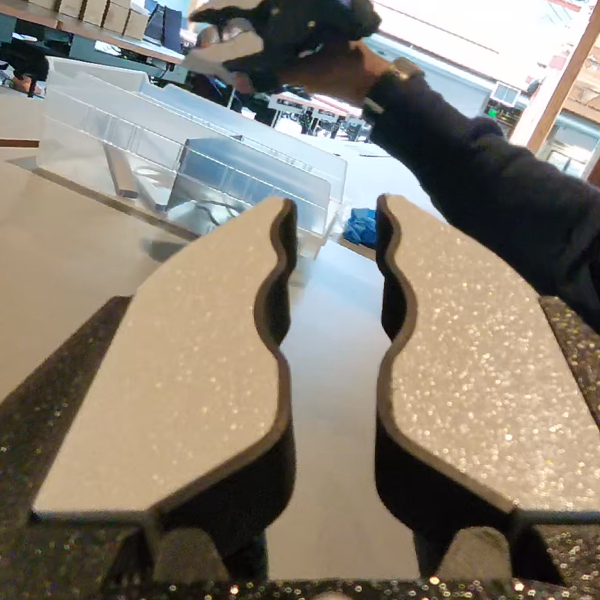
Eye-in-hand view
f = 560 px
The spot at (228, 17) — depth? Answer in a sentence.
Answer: The spot at (228, 17) sits 52.4 centimeters from the camera.
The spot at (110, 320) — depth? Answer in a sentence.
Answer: The spot at (110, 320) sits 9.1 centimeters from the camera.
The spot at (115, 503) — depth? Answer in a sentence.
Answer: The spot at (115, 503) sits 6.7 centimeters from the camera.
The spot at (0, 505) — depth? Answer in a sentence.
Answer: The spot at (0, 505) sits 6.8 centimeters from the camera.
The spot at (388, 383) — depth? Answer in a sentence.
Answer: The spot at (388, 383) sits 7.9 centimeters from the camera.
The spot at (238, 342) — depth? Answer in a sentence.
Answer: The spot at (238, 342) sits 8.6 centimeters from the camera.
